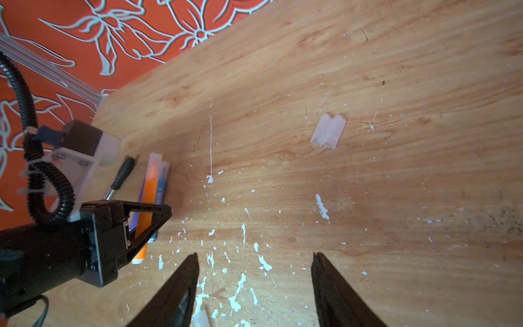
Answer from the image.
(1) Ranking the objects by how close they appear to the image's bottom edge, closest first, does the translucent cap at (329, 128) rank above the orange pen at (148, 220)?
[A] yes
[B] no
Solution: [B] no
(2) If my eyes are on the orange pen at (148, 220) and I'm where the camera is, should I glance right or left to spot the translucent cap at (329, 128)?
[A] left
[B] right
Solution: [B] right
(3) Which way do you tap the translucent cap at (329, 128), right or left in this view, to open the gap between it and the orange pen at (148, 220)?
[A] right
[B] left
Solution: [A] right
